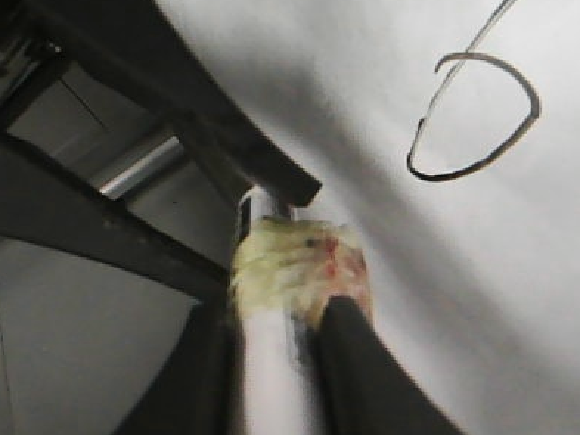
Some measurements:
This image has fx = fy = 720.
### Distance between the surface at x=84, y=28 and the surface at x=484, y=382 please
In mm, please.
~170 millimeters

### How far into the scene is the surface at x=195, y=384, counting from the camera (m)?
~0.088 meters

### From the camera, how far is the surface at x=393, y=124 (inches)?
~9.9 inches

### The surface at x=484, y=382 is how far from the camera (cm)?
~24.0 centimeters

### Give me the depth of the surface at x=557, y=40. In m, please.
~0.197 meters

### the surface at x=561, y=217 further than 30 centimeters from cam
No

